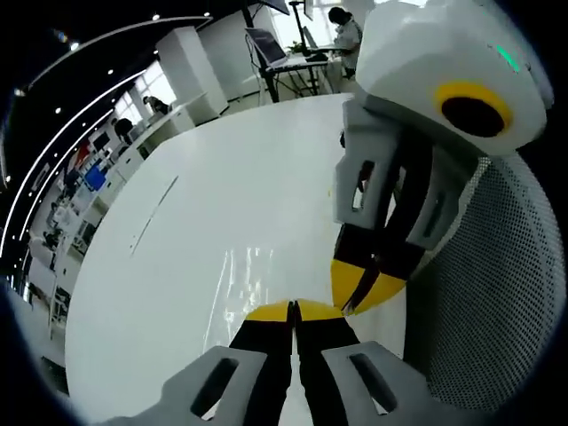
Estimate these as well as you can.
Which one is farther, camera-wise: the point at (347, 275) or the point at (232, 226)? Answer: point at (232, 226)
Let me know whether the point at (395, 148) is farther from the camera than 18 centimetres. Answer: No.
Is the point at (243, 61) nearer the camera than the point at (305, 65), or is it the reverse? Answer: point at (305, 65)
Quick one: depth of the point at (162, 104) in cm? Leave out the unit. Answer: 312.1
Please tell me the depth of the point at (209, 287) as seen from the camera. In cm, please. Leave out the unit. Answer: 25.2
